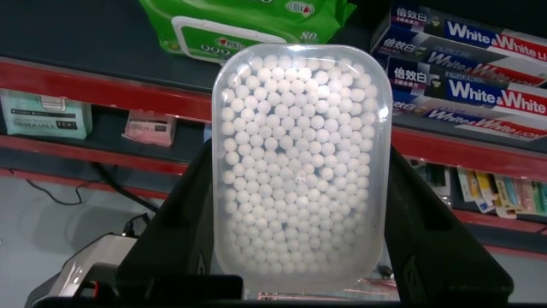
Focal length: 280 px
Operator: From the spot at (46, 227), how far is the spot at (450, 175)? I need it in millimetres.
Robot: 1556 mm
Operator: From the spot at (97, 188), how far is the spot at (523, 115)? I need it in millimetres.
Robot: 1374 mm
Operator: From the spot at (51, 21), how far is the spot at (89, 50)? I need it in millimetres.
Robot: 65 mm
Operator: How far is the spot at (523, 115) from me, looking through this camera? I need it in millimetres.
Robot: 315 mm
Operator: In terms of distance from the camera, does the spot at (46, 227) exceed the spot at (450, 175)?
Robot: Yes
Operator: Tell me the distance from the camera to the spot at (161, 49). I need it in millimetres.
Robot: 350 mm
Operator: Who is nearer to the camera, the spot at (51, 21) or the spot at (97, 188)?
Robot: The spot at (51, 21)
